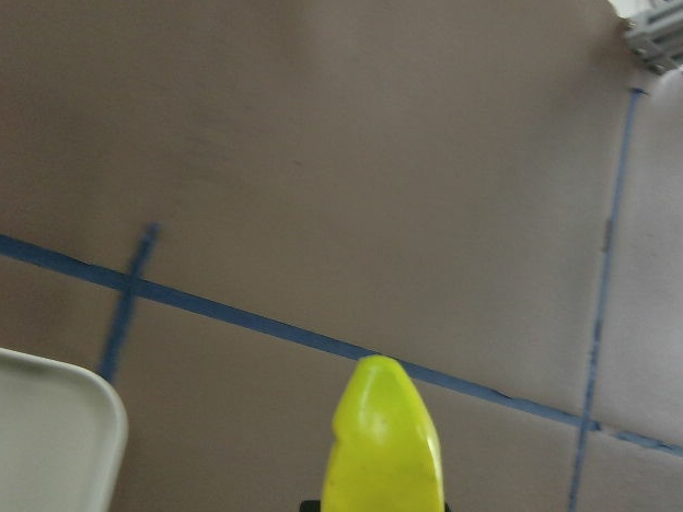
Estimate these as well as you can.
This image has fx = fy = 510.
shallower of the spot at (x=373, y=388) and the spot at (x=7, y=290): the spot at (x=373, y=388)
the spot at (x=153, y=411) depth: 27.1 cm
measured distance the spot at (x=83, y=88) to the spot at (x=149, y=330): 13.7 cm
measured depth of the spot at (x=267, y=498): 28.8 cm
